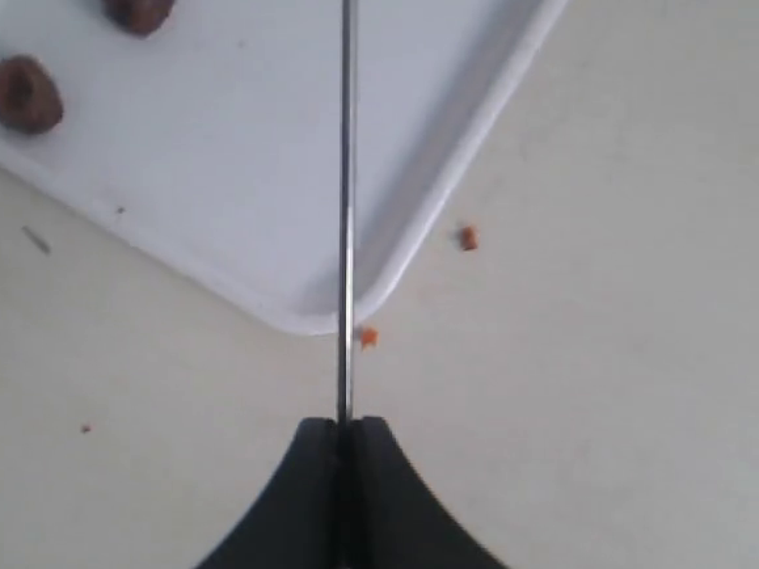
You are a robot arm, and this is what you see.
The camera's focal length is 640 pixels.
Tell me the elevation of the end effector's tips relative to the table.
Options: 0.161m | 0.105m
0.105m
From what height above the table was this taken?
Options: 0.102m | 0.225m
0.225m
